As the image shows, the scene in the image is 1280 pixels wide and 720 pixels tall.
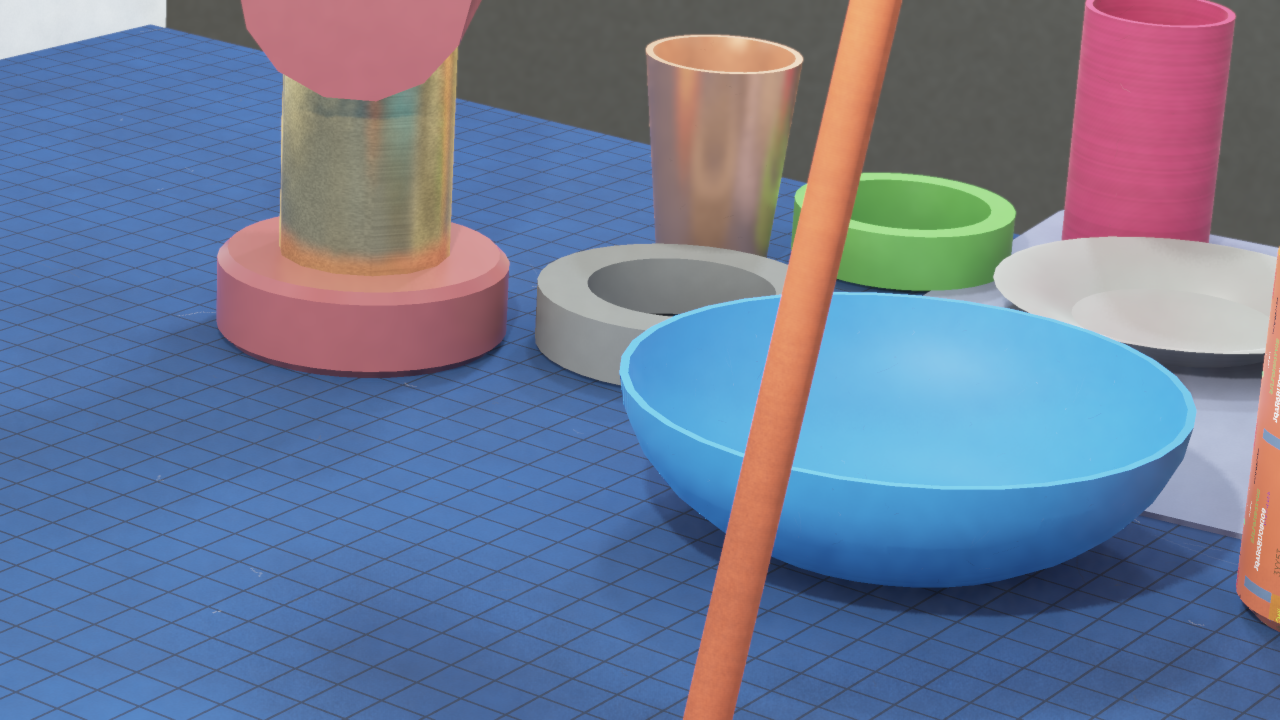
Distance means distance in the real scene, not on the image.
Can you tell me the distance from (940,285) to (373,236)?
26.9 centimetres

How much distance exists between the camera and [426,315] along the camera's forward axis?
1274 mm

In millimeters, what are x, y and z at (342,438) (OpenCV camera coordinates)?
(-110, 29, 1216)

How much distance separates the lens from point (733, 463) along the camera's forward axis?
3.491 feet

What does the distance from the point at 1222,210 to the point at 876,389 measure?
109.71 inches

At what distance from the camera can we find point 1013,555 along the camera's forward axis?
1.069 m

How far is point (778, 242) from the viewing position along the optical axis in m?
1.477

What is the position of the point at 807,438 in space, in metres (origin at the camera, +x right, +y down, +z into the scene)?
(0.061, 0.029, 1.207)

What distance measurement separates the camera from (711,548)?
1136 mm

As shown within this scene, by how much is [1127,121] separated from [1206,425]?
214 mm

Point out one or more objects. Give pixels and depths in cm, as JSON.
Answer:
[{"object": "cup", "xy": [719, 137], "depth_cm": 138.4}, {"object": "bowl", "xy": [921, 427], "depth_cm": 121.6}]

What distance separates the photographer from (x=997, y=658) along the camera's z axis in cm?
106.3

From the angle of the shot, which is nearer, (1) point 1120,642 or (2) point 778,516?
(2) point 778,516

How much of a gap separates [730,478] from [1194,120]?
1.499 ft

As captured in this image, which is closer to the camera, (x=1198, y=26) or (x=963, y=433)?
(x=963, y=433)

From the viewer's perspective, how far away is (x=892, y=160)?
13.334 ft

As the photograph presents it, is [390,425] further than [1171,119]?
No

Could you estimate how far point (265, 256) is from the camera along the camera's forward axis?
1.303 metres
